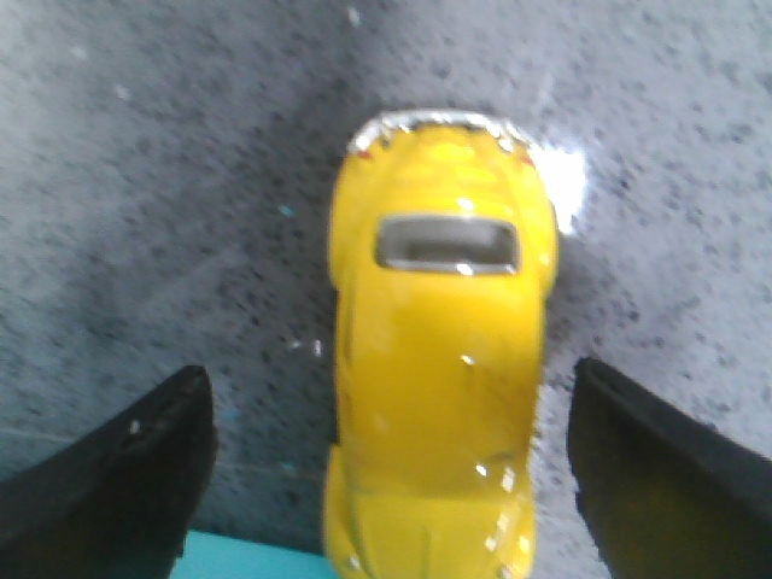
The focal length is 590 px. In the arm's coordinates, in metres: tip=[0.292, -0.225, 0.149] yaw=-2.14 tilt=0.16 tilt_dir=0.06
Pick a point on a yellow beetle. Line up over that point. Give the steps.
Yellow beetle: pixel (443, 234)
Spot straight below the gripper: (384, 434)
Gap right in the picture ≈ 0.008 m
Gap up in the picture ≈ 0.041 m
Picture right, in the arm's axes = (cos(yaw), sin(yaw)) = (cos(-2.14), sin(-2.14)) = (-0.539, -0.842)
Picture up, in the arm's axes = (-sin(yaw), cos(yaw)) = (0.842, -0.539)
Move = gap right * picture right + gap up * picture up = 0.008 * (-0.539, -0.842) + 0.041 * (0.842, -0.539) = (0.030, -0.029) m
New position = tip + move = (0.292, -0.225) + (0.030, -0.029) = (0.322, -0.254) m
Distance to move = sqrt(0.030^2 + (-0.029)^2) = 0.042 m
Lined up before the move (within 0.02 m)? 0.042 >= 0.02, so no
